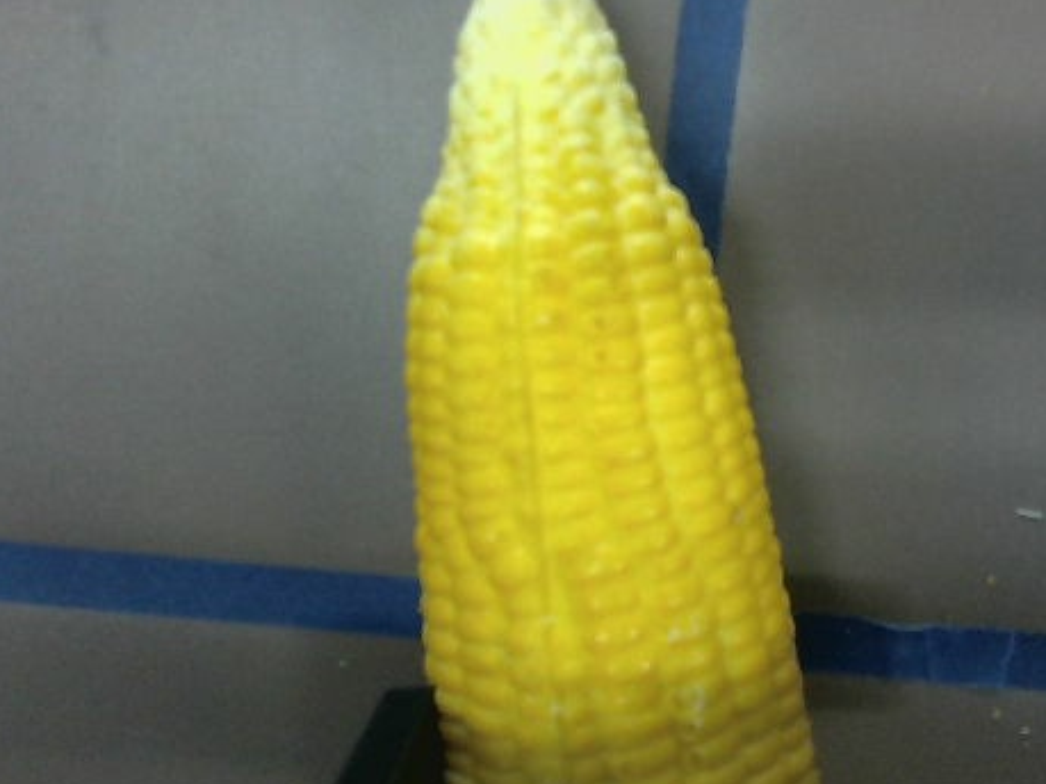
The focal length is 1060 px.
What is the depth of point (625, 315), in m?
0.128
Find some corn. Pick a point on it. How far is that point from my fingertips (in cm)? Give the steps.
Where the fingertips would meet: pixel (756, 706), depth ≈ 16.0 cm
Corn: pixel (609, 637), depth ≈ 12.6 cm
Ahead = object depth − fingertip depth = 12.6 − 16.0 = -3.4 cm
Right of the fingertips ≈ -2.0 cm
Down from the fingertips ≈ -2.0 cm
Straight-line distance = √(ahead² + right² + down²) = √((-3.4)² + (-2.0)² + (-2.0)²) = 4.4 cm
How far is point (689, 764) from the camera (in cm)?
12.9
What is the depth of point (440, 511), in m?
0.131
